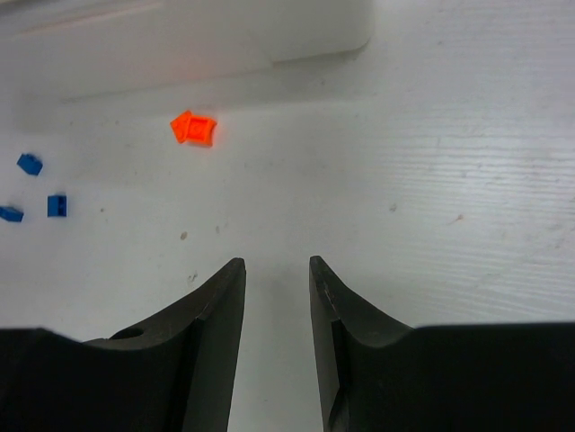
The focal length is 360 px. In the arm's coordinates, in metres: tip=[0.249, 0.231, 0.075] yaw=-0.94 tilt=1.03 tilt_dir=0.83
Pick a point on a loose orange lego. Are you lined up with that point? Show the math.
Loose orange lego: at (194, 128)
Spot straight below the gripper: (311, 263)
Error right in the picture ≈ -0.070 m
Error up in the picture ≈ 0.085 m
Picture right, in the arm's axes = (cos(yaw), sin(yaw)) = (cos(-0.94), sin(-0.94)) = (0.590, -0.808)
Picture up, in the arm's axes = (-sin(yaw), cos(yaw)) = (0.808, 0.590)
Move = error right × picture right + error up × picture up = -0.070 × (0.590, -0.808) + 0.085 × (0.808, 0.590) = (0.027, 0.107) m
Goal = tip + move = (0.249, 0.231) + (0.027, 0.107) = (0.276, 0.338) m
Length of the move = √(0.027² + 0.107²) = 0.110 m
Lined up (within 0.02 m)? 0.110 ≥ 0.02, so no
